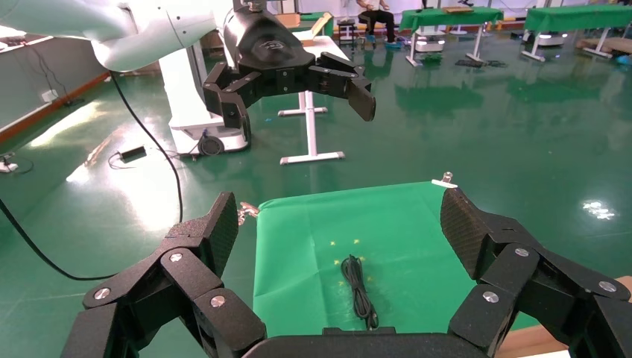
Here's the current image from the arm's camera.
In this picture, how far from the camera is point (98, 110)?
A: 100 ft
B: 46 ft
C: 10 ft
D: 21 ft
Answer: C
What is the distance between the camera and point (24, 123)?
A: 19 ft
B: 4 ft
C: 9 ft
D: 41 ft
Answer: C
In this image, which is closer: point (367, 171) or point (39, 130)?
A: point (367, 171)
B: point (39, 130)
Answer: A
